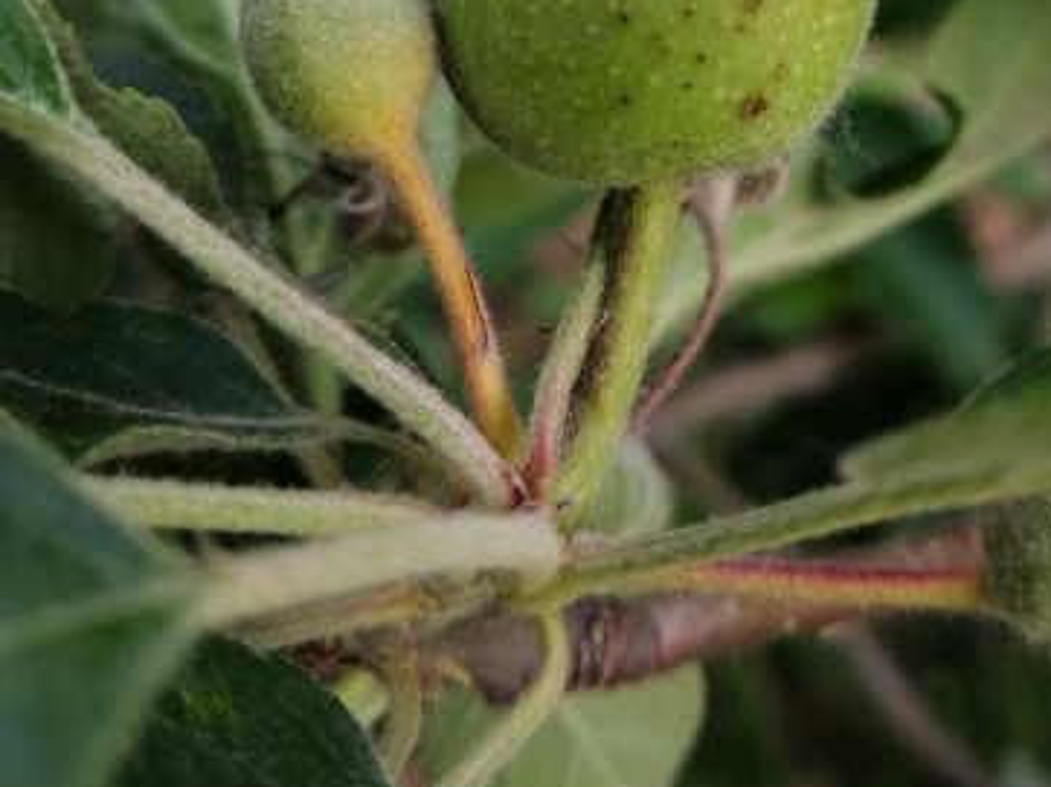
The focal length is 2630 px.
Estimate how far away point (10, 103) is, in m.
0.13
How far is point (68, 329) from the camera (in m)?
0.14
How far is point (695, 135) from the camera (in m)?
0.13
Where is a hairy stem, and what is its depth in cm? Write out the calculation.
Position in the image: (251, 506)
Endpoints: (88, 489), (436, 515)
Span in the image = √((436 - 88)² + (515 - 489)²) = 349 px
True span ≈ 1.7 cm
Distance from the camera = focal length · true span / span in the image = 2630 · 1.7 / 349 = 12.8 cm
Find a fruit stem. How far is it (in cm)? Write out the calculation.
Position in the image: (457, 294)
Endpoints: (402, 137), (515, 463)
Span in the image = √((515 - 402)² + (463 - 137)²) = 345 px
True span ≈ 1.9 cm
Distance from the camera = focal length · true span / span in the image = 2630 · 1.9 / 345 = 14.5 cm
